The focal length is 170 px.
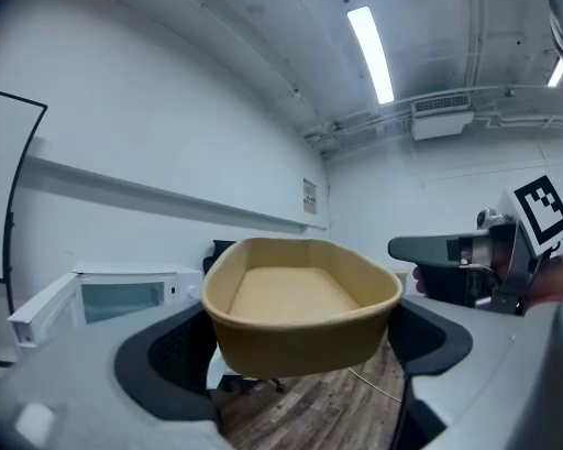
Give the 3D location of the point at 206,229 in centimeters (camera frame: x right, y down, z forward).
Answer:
(-68.2, 4.2, 146.6)

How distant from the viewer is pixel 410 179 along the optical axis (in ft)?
7.258

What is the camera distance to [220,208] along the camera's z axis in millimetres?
1593

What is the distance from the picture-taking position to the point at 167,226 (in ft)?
3.951

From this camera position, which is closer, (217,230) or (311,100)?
(217,230)

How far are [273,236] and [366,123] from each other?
7.584 feet

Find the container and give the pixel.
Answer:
(299, 309)

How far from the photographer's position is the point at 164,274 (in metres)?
0.530

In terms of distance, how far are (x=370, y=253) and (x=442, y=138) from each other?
2.440 meters

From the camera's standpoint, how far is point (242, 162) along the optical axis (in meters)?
1.659

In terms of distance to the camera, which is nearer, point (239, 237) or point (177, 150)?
point (177, 150)

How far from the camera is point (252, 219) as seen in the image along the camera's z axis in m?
1.902

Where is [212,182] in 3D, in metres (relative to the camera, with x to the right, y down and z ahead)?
(-0.604, -0.369, 1.396)

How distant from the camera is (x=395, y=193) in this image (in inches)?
93.51

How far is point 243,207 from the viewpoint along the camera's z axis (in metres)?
1.639

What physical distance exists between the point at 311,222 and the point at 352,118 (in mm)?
1881

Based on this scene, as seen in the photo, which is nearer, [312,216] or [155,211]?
[155,211]

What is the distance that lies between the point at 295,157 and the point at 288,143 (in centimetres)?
24.0
